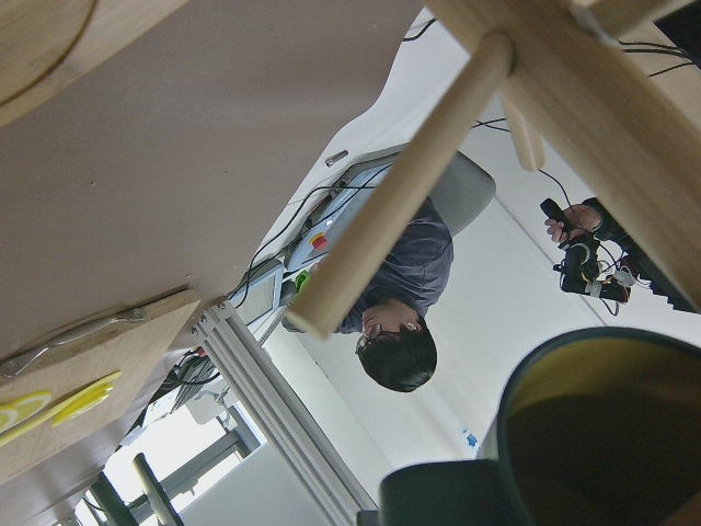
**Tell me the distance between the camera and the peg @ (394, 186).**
4.0in.

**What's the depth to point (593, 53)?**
4.3in.

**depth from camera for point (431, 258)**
53.4in.

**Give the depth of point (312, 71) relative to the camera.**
12.6in.

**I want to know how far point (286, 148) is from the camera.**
15.3in.

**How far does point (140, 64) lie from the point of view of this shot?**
8.8in.

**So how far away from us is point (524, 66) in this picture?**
4.5in.

